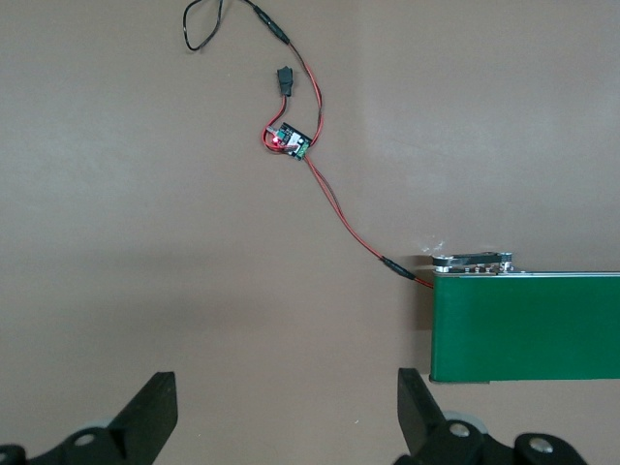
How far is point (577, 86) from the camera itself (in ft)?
1.788

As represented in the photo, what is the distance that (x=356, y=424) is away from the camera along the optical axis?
1.966 feet

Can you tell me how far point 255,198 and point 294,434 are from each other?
15.01 inches

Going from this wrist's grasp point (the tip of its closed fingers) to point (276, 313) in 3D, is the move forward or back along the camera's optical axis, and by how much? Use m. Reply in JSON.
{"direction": "forward", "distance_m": 0.413}

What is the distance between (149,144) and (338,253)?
320 mm

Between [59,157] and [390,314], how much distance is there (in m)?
0.546

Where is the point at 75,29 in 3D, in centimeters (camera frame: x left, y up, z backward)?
(33.6, 29.3, -52.6)

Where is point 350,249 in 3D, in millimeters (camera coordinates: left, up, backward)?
(-56, -19, -568)

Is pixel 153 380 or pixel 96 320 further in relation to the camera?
pixel 96 320

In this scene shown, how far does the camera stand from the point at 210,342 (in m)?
0.581

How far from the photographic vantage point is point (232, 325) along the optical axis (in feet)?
1.896

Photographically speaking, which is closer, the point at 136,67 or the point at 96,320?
the point at 136,67

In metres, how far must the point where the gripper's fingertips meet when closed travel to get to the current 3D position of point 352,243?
0.412

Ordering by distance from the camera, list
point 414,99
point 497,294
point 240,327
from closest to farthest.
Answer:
point 497,294 → point 414,99 → point 240,327

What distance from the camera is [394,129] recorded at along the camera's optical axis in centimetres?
54.9

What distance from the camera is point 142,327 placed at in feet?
1.890

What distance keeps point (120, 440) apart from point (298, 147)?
0.469 m

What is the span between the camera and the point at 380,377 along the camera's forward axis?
591 millimetres

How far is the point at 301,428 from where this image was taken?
0.599 meters

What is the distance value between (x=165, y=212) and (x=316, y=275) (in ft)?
0.802

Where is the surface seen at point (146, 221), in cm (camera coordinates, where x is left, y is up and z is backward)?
(24.8, 2.3, -55.8)

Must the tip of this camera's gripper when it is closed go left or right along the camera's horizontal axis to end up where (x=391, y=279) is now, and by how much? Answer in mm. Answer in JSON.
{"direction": "right", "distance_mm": 131}

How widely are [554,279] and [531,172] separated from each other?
0.162m

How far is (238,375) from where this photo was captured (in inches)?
23.11

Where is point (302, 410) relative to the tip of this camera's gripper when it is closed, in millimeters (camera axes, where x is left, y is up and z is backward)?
(6, -214, -431)

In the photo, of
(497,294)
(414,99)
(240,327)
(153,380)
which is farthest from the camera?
(240,327)
